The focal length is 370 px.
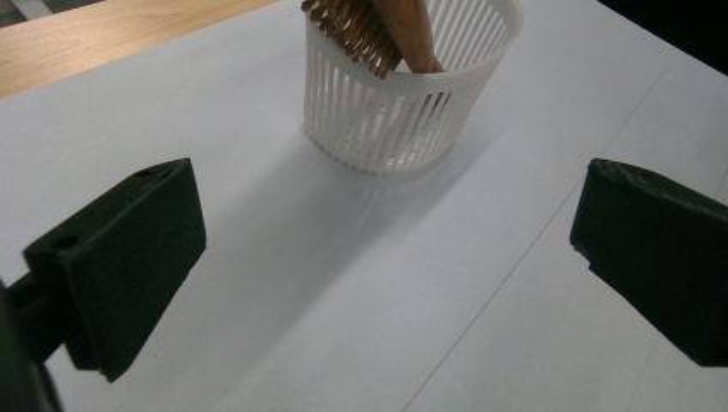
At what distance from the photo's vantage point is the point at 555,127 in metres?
0.32

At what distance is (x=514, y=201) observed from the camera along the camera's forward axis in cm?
26.9

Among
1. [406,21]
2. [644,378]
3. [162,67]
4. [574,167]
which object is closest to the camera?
[406,21]

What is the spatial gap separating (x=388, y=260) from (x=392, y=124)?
8.1cm

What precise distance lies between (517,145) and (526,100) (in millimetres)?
60

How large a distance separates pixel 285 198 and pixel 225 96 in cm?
9.7

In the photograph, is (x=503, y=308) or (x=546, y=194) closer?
(x=503, y=308)

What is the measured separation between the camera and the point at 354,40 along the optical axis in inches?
5.94

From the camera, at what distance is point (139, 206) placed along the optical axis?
0.215ft

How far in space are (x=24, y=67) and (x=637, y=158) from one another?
49.3 cm

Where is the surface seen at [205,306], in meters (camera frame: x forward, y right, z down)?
(0.193, -0.083, 0.052)

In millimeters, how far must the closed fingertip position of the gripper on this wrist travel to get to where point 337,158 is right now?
150

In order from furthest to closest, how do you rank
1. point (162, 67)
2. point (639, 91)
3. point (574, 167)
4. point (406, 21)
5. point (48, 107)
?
1. point (639, 91)
2. point (574, 167)
3. point (162, 67)
4. point (48, 107)
5. point (406, 21)

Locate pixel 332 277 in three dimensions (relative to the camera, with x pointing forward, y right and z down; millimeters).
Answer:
(214, -18, 41)

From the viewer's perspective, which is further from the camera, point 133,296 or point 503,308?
point 503,308

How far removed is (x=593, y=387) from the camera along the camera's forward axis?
0.686 ft

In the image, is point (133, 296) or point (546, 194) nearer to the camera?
point (133, 296)

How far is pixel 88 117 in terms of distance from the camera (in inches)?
9.41

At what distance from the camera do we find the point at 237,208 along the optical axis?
0.742 feet

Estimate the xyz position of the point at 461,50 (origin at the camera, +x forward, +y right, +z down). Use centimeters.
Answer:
(26.8, 7.0, -11.2)

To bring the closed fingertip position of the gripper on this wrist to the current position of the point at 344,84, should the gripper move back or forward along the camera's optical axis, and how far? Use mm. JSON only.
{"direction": "forward", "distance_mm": 90}

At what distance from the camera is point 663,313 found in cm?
6.9

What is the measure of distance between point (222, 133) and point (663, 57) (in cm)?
48.9

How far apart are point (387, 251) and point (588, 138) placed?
0.725 ft

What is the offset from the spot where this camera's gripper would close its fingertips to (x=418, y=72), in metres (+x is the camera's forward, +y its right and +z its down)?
(0.070, 0.021, -0.059)

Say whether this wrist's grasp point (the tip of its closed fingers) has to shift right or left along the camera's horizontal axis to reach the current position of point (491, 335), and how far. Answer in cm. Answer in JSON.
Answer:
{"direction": "right", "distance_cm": 6.9}

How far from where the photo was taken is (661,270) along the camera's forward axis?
6.9 cm
